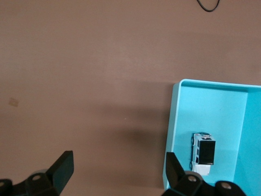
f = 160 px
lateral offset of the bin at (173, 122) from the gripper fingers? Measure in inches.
right 4.8 inches
